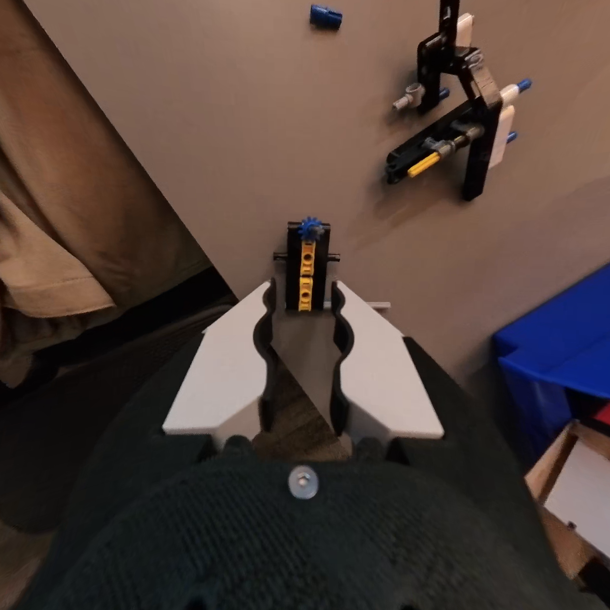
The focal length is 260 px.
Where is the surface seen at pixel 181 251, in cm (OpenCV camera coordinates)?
(-11.2, -4.8, 23.3)

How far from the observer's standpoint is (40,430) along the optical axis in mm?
168

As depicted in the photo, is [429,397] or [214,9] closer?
[429,397]

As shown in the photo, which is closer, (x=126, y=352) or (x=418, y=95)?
(x=418, y=95)

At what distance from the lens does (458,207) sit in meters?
0.165

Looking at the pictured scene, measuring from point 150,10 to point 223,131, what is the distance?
0.182 feet

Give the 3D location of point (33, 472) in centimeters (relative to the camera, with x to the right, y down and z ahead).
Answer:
(-18.6, 11.5, 17.6)

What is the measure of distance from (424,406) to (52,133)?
238 mm

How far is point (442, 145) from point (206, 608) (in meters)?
0.176

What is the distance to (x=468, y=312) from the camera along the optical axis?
18.8cm

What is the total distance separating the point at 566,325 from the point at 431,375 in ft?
0.510

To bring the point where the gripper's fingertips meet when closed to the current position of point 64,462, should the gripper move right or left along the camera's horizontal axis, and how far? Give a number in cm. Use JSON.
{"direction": "left", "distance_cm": 16.6}

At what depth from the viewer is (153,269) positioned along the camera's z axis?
0.231 metres

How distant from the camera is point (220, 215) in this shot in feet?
0.485

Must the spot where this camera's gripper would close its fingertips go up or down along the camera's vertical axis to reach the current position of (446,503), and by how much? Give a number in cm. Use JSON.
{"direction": "down", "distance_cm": 5.1}

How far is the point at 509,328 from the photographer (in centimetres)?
19.1

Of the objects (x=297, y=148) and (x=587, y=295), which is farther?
(x=587, y=295)

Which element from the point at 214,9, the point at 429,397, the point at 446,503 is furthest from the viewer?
the point at 214,9

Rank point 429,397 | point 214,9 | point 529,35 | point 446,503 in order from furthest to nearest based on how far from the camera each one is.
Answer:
point 529,35 → point 214,9 → point 429,397 → point 446,503

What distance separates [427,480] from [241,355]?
2.31 inches

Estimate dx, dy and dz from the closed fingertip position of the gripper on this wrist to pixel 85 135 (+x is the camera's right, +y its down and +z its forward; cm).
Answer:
(-13.6, -9.1, 0.6)

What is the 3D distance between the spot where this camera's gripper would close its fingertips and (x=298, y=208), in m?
0.043

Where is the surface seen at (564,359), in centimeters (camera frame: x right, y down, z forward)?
(14.6, 3.1, 14.4)

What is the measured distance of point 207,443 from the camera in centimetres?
6.1

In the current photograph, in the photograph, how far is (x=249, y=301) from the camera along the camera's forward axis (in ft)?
0.365

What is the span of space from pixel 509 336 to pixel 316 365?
140 millimetres

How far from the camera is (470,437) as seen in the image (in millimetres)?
61
